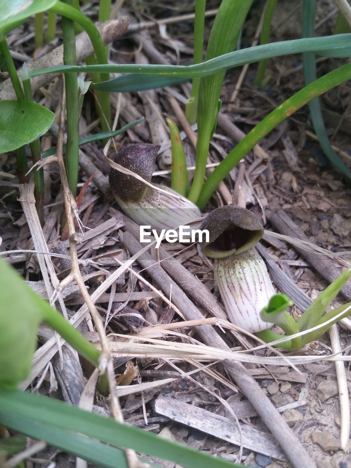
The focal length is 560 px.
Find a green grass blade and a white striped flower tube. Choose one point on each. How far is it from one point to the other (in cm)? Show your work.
Green grass blade: pixel (94, 137), depth ≈ 19.4 cm
White striped flower tube: pixel (239, 265), depth ≈ 18.7 cm
Offset in the image plane ≈ 6.7 cm
Depth offset = 19.4 - 18.7 = 0.7 cm
Straight-line distance = √(offset in the image plane² + depth offset²) = √(6.7² + 0.7²) = 6.7 cm
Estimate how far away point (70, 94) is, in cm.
17.8
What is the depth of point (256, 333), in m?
0.18
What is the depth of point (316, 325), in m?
0.17
